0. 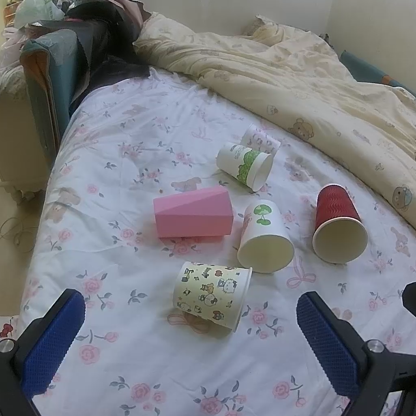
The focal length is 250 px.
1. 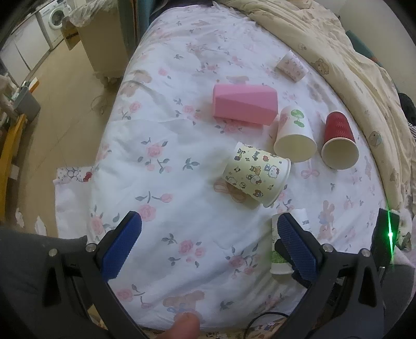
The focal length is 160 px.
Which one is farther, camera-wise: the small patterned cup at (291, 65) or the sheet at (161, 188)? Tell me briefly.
The farther one is the small patterned cup.
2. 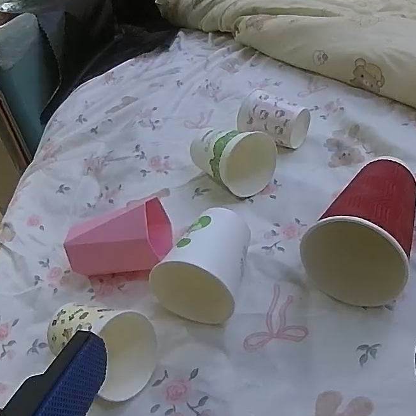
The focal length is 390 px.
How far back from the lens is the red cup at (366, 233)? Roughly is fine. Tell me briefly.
26 cm from the camera.
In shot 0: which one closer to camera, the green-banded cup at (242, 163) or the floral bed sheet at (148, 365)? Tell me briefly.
The closer one is the floral bed sheet.
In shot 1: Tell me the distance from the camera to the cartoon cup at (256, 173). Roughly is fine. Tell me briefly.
Roughly 17 cm from the viewpoint.
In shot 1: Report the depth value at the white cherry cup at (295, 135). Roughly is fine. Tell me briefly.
The depth is 20 cm.
